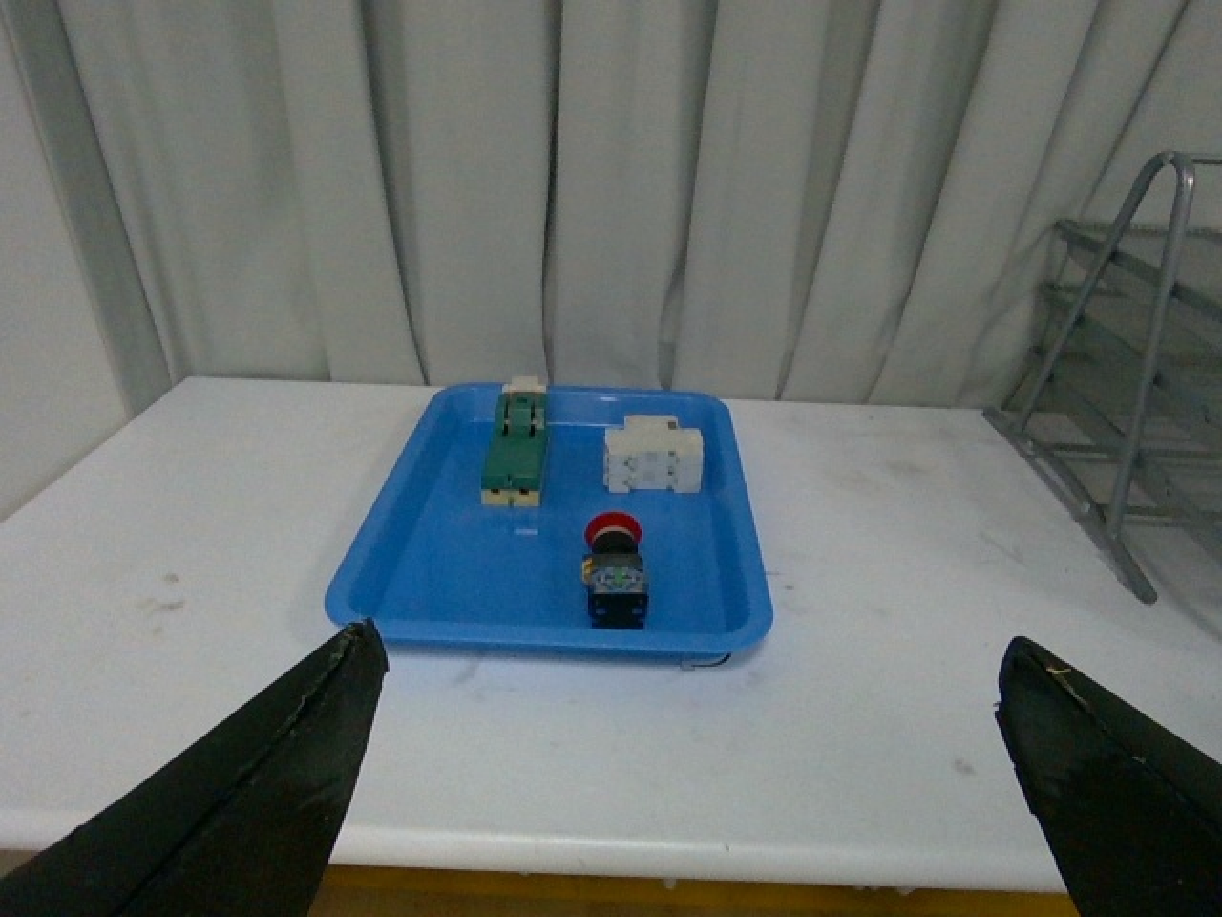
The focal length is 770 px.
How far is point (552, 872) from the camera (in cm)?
35.4
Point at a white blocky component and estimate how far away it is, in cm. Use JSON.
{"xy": [652, 453], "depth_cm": 59.1}
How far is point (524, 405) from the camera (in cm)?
62.5
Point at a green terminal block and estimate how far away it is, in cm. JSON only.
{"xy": [510, 482], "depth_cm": 57.1}
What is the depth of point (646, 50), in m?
0.566
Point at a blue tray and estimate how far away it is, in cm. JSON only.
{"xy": [451, 572], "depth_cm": 51.5}
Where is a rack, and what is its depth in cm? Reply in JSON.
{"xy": [1138, 449], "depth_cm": 53.0}
